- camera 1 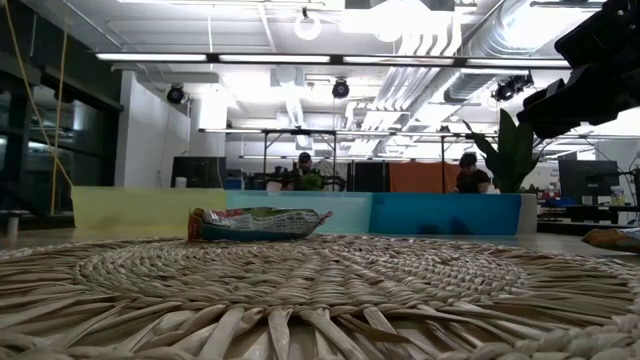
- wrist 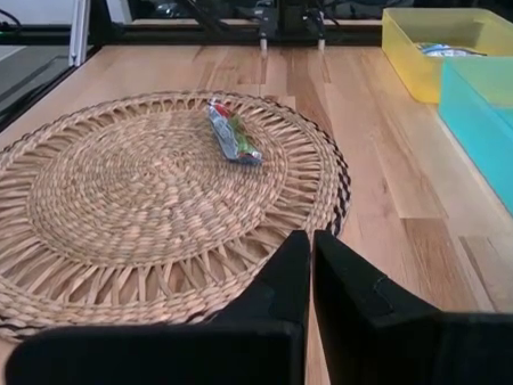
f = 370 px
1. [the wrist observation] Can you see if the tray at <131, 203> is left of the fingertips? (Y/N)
Y
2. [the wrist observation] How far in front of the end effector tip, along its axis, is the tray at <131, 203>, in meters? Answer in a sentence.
Moving straight along its axis, the tool tip reaches the level of the tray at <131, 203> after 0.210 m.
